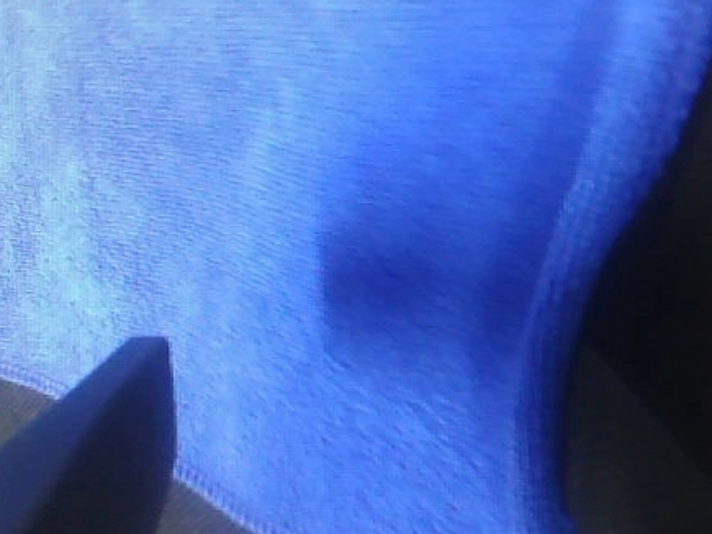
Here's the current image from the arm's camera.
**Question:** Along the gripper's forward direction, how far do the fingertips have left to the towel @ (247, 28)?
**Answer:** about 2.7 cm

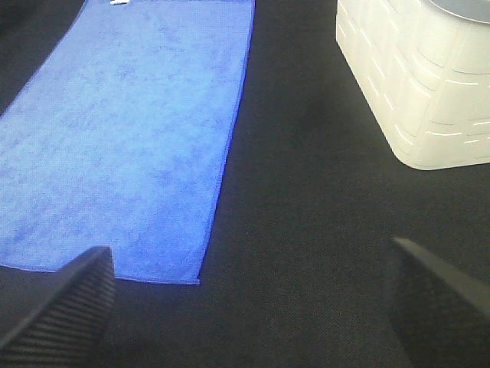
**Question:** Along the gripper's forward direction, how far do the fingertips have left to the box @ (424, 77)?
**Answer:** about 23.3 cm

